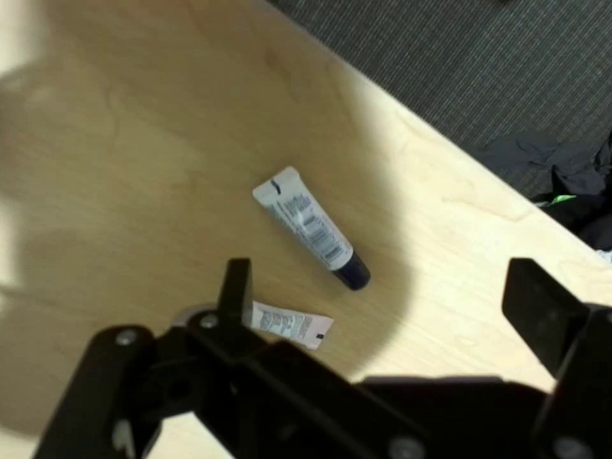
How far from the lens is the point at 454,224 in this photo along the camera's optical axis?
0.943 ft

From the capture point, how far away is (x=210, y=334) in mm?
109

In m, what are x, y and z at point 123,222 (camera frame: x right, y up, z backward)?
(-0.098, 0.004, -0.248)

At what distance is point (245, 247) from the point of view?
0.27 meters

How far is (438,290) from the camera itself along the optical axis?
307 millimetres

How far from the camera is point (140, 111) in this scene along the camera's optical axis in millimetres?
226

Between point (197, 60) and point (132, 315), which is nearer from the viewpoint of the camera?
point (197, 60)

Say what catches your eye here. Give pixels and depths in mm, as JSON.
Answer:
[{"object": "pale tube", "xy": [294, 324], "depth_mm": 292}, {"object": "dark-capped tube", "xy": [312, 226], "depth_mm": 260}]

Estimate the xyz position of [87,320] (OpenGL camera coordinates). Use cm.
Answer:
(-12.8, -5.3, -27.0)

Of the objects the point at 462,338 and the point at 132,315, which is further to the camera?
the point at 462,338

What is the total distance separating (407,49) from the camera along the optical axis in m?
1.01

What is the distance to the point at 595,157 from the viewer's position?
1186mm

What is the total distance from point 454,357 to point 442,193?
0.13 metres

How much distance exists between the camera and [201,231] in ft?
0.85

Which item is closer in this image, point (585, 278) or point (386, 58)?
point (585, 278)

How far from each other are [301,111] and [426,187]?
87 millimetres

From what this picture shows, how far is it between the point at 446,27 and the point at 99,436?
109.2cm

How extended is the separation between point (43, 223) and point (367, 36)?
889mm
